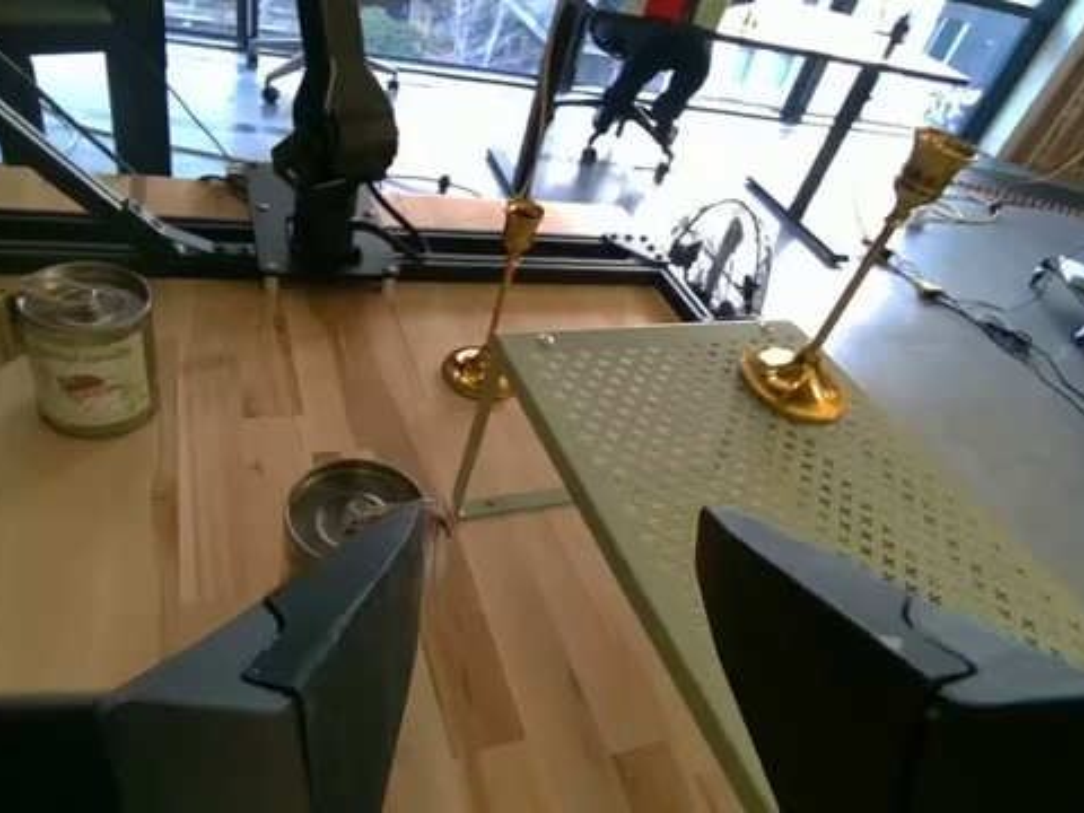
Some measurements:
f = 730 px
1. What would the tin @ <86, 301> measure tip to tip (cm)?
11.6 centimetres
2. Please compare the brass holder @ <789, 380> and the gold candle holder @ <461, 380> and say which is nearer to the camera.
the brass holder
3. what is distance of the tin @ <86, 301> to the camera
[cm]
46.1 centimetres
